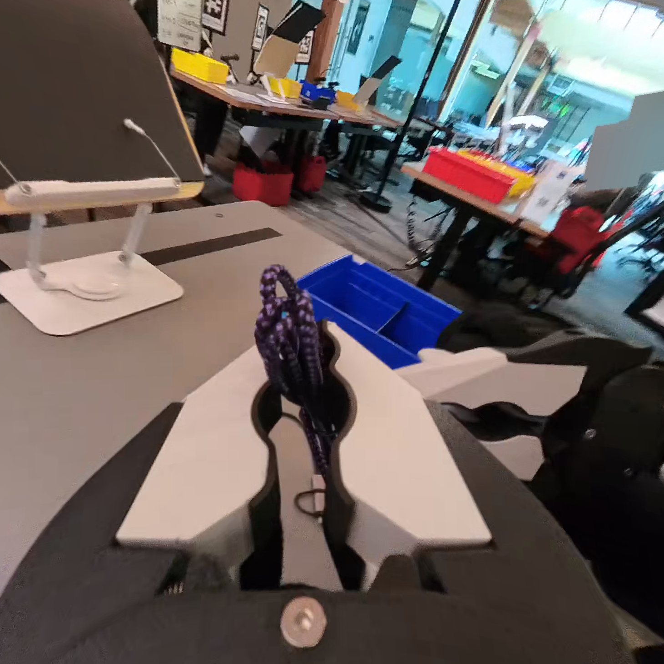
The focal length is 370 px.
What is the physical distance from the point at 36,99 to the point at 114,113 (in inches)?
3.51

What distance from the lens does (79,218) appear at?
206.0 centimetres

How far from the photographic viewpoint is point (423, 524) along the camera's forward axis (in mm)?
63

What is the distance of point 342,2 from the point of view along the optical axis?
13.589 feet

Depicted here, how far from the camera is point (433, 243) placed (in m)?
3.387

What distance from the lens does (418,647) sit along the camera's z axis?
0.044 m

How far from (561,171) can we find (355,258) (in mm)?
1256

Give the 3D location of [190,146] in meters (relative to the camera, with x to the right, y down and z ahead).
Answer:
(-0.220, -0.279, 0.579)

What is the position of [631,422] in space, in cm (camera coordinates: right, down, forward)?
(14.3, 4.5, 18.3)

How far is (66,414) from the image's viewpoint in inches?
14.89

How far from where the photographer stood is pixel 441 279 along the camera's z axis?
3062 millimetres

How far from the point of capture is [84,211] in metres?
2.118

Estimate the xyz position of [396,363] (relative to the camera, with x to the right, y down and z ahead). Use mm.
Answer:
(90, 50, 525)

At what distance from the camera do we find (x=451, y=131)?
5.447m

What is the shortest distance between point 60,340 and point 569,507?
1.935 feet
